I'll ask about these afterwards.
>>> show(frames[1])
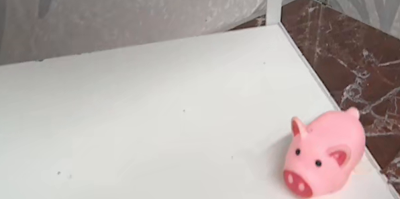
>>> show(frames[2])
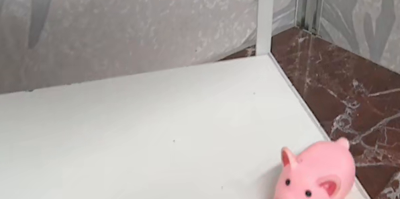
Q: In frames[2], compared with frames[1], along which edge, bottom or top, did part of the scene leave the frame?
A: bottom
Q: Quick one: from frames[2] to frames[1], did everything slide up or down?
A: up
